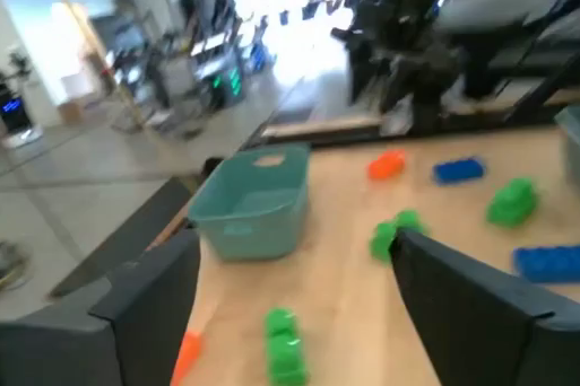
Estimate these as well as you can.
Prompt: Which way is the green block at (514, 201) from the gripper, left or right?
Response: Right

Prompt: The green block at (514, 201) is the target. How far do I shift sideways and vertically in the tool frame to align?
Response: Right 0.274 m and down 0.101 m

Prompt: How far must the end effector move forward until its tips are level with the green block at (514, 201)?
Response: 0.285 m

